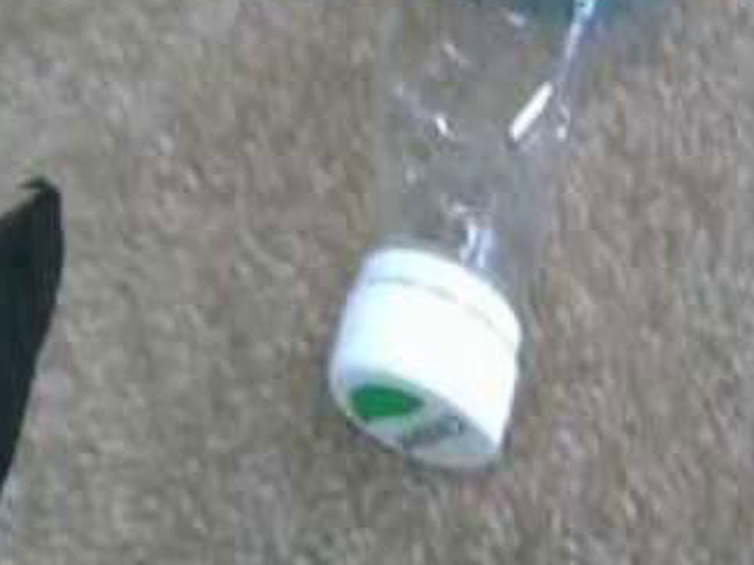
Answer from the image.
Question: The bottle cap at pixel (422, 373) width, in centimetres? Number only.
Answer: 3.1

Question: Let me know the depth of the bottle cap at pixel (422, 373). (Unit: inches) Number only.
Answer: 7.3

